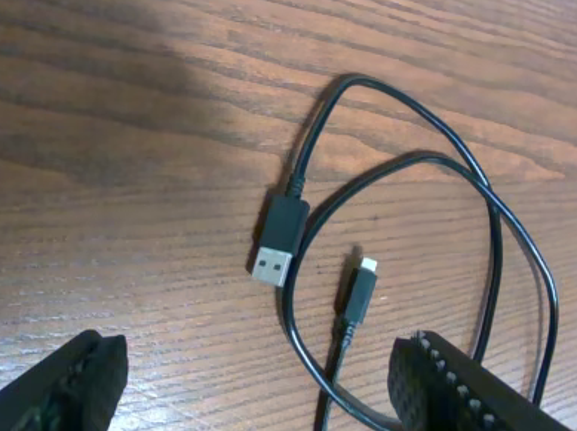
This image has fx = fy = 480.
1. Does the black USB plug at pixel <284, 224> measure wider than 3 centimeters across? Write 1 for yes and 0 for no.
0
